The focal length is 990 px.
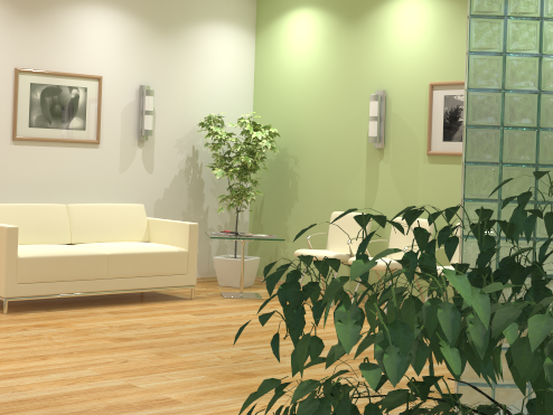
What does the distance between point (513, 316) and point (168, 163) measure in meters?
10.2

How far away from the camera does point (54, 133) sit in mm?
9657

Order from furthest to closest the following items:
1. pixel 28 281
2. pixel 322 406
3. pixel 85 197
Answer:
pixel 85 197 > pixel 28 281 > pixel 322 406

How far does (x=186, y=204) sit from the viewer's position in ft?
35.6

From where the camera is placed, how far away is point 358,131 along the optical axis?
33.7 feet

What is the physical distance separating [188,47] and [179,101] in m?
0.60

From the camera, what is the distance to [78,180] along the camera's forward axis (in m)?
9.88

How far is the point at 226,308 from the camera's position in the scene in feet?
30.2

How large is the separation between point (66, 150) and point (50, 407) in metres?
4.80

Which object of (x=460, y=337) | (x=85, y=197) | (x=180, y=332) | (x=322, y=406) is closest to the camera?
(x=322, y=406)

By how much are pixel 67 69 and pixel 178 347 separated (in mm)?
3704

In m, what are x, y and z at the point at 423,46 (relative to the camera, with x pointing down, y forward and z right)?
(-1.56, 9.66, 1.41)

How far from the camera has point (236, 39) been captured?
1121 centimetres

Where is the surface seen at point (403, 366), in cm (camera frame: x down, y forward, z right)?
(8, 51, 6)

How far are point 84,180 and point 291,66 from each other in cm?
268

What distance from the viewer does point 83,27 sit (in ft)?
32.2

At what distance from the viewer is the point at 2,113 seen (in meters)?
9.25

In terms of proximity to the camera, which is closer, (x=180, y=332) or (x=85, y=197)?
(x=180, y=332)

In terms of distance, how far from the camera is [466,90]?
5.52 metres

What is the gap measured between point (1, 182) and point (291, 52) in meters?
3.58

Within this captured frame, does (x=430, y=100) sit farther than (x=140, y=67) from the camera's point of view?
No

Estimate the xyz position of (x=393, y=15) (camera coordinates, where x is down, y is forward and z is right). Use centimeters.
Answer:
(-192, 992, 116)
